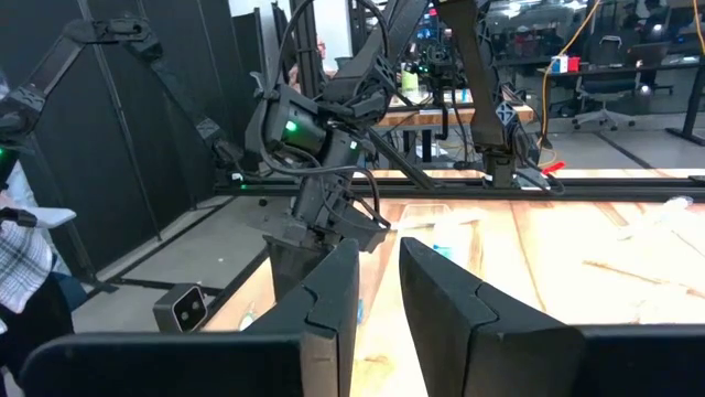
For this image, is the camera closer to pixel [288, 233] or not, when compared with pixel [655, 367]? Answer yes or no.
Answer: no
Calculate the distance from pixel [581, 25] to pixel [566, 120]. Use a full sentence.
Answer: Measured point to point, pixel [581, 25] and pixel [566, 120] are 0.98 m apart.
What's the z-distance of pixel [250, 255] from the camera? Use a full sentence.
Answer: The distance between the lens and pixel [250, 255] is 2.28 m.
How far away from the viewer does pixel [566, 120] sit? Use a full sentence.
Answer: From the lens, pixel [566, 120] is about 4.01 m away.
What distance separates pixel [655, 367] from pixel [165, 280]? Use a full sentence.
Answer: Measured point to point, pixel [655, 367] and pixel [165, 280] are 2.38 m apart.
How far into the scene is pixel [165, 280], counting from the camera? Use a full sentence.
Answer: Pixel [165, 280] sits 2.09 m from the camera.
